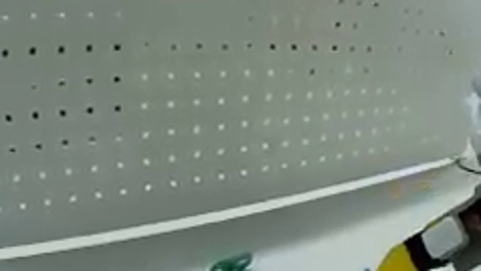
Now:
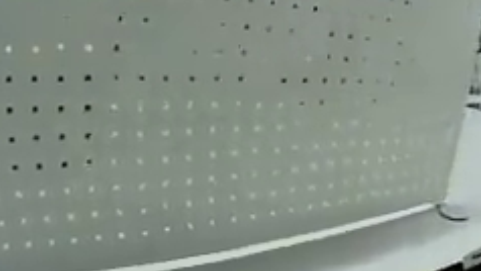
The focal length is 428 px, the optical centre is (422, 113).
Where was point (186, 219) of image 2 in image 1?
[217, 168]
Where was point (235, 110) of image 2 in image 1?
[267, 53]
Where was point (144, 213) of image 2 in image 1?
[173, 161]
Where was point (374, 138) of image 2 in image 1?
[399, 88]
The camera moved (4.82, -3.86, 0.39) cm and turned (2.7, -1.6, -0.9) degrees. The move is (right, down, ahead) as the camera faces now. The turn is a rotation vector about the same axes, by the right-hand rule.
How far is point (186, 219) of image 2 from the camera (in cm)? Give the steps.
Same point in image 1: (217, 168)
Lens distortion: too large to triangulate
Depth by eye ~ 38.4 cm
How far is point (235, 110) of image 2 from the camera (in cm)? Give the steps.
Same point in image 1: (267, 53)
Lens distortion: too large to triangulate
Depth by eye ~ 40.0 cm
